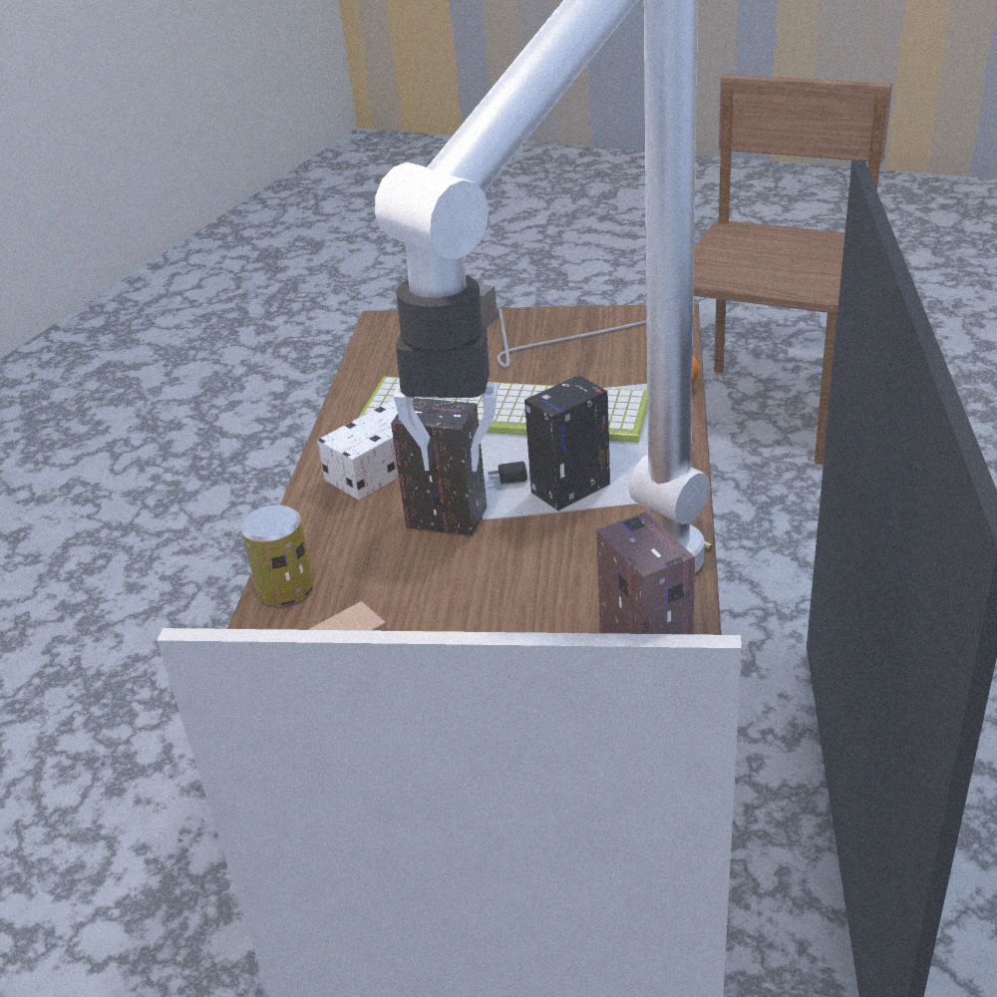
1. How far away from the viewer does the box at 568,442 sit?
about 1.61 meters
2. How far away from the viewer does the charger at 509,473 sit?
about 1.70 meters
3. How far away from the viewer does the surface at 18,33 sit?
about 3.80 meters
4. How far away from the viewer does the surface at 440,11 sit?
about 5.16 meters
5. How far away from the viewer does the surface at 691,234 sit?
about 1.28 meters
6. How far away from the viewer does the surface at 420,520 sit?
about 1.63 meters
7. Estimate the camera's range to the surface at 409,491.
about 1.61 meters
8. Would you say the surface at 632,943 sits under 0.7 meters away from the camera? Reply YES or NO.
NO
